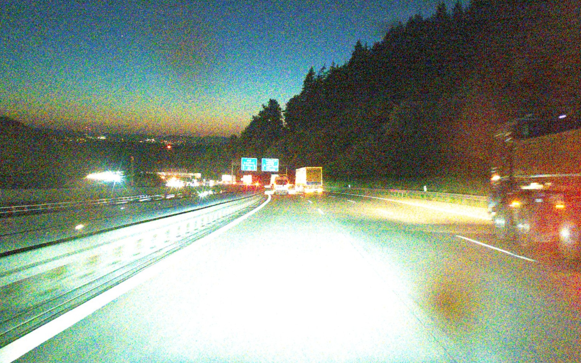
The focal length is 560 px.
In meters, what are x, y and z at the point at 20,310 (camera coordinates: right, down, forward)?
(-3.23, 1.47, 6.73)

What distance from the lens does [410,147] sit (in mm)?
78544

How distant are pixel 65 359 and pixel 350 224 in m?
17.7

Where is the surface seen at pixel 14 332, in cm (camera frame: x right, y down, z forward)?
(-291, 152, 593)

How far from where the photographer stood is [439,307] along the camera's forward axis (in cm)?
709

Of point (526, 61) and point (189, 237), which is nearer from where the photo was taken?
point (189, 237)

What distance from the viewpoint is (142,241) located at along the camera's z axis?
13.5m

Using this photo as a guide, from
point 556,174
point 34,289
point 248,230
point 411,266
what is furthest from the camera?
point 248,230

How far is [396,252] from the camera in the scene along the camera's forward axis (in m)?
13.1

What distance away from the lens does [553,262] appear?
11520 millimetres

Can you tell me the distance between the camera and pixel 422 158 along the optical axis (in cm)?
7153

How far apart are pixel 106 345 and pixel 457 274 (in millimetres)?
6590

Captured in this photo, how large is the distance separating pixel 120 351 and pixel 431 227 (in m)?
17.1

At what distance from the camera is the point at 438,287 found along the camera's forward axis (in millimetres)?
8645

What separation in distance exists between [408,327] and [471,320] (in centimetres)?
93

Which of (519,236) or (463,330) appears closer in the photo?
(463,330)

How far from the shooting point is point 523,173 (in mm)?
15182

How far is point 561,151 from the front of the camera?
1246 cm

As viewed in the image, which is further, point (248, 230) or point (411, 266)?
point (248, 230)

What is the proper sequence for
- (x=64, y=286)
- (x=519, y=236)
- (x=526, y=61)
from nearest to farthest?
(x=64, y=286) < (x=519, y=236) < (x=526, y=61)

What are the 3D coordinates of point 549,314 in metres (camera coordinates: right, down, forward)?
(3.18, 1.56, 6.74)

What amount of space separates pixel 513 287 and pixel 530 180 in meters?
6.64

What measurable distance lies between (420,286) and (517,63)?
2672 inches
